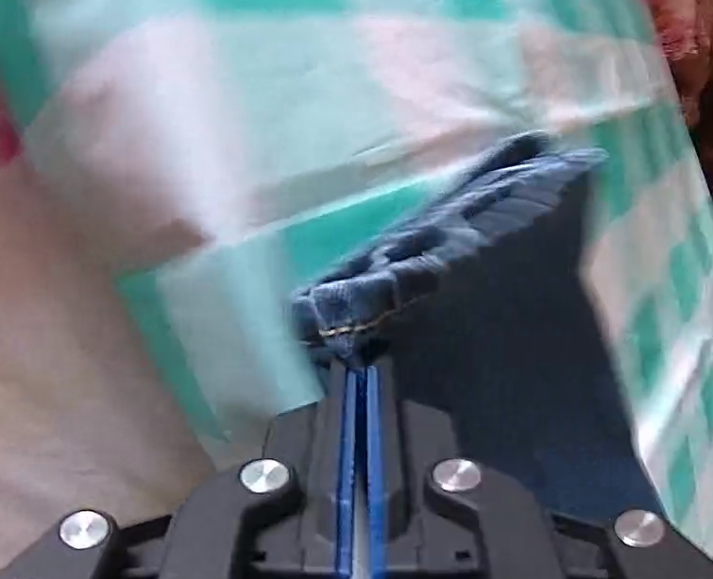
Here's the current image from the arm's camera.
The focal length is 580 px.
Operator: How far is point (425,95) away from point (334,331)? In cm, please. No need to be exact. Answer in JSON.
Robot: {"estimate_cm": 9}
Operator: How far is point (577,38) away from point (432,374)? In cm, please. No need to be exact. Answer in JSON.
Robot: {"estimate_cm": 25}
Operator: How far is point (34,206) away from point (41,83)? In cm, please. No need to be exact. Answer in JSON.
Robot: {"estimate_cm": 9}
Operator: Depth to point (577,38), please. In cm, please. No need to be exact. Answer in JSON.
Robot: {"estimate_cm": 29}
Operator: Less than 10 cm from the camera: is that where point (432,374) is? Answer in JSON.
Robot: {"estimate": false}
